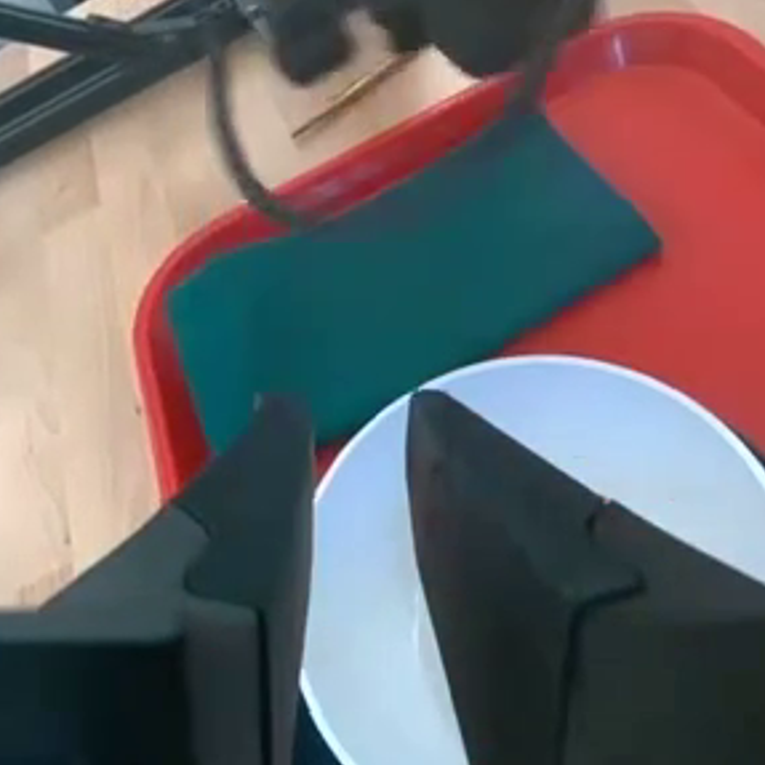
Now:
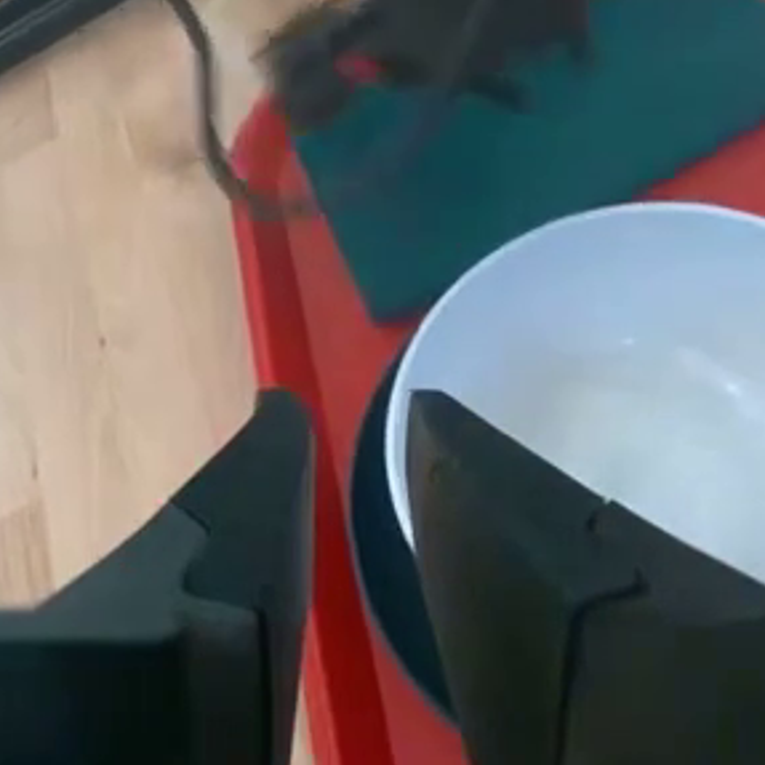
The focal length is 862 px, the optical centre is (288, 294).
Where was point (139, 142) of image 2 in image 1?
[179, 211]
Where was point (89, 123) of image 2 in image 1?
[131, 192]
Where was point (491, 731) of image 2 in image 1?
on the gripper
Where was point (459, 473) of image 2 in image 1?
on the gripper
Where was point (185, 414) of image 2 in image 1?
hidden
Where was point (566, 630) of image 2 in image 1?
on the gripper
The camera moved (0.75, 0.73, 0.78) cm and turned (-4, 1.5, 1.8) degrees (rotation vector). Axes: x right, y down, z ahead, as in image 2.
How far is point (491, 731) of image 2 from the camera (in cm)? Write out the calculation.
Same point in image 1: it moves with the camera, so can't triangulate
Estimated depth ≈ 8.2 cm
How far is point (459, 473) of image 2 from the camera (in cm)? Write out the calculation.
Same point in image 1: it moves with the camera, so can't triangulate
Estimated depth ≈ 8.6 cm
